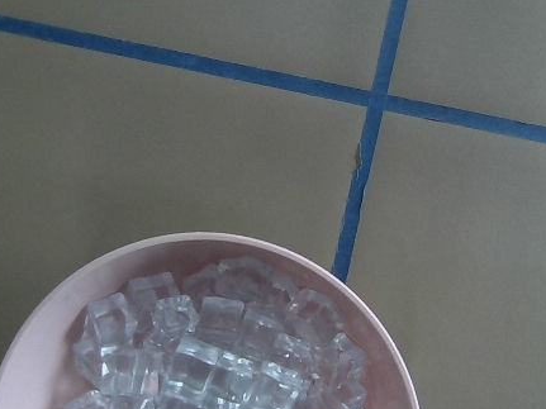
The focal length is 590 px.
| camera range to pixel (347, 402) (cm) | 31.3 |
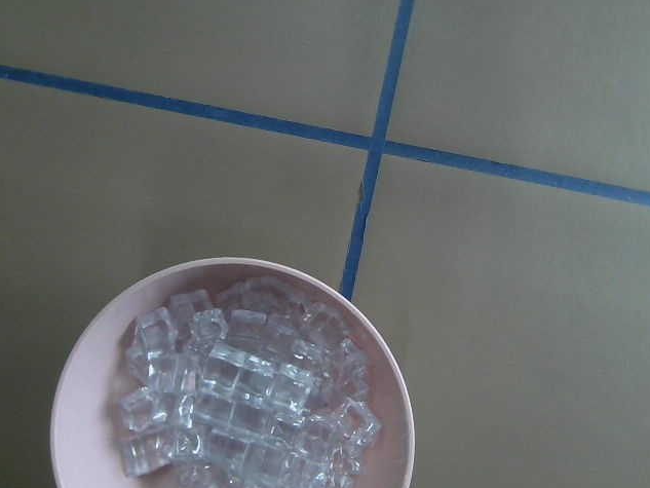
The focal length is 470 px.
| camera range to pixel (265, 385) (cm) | 29.9 |
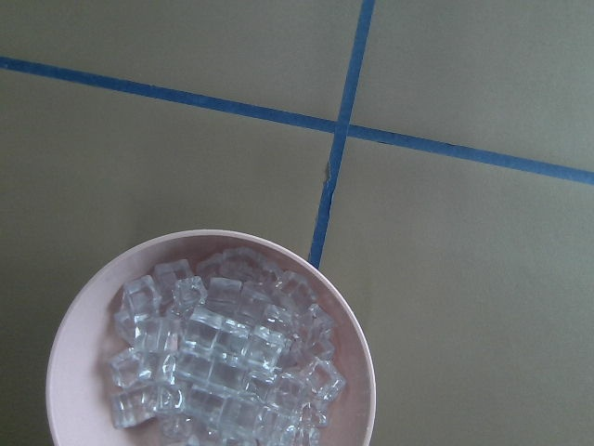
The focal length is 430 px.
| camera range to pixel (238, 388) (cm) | 30.0 |
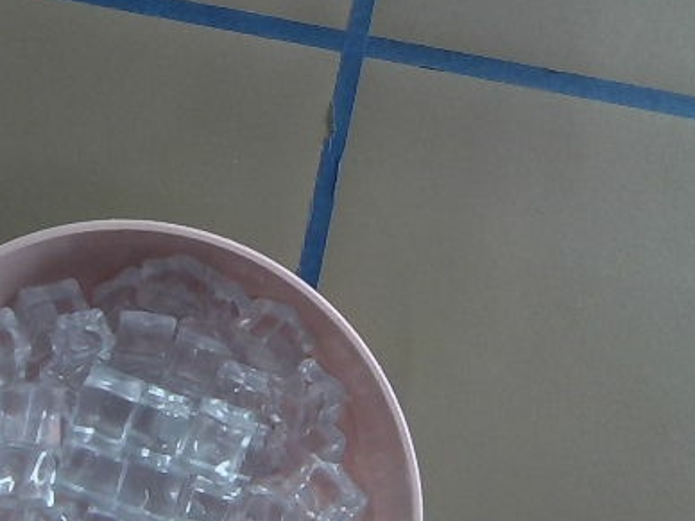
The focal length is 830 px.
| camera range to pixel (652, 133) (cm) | 38.8 |
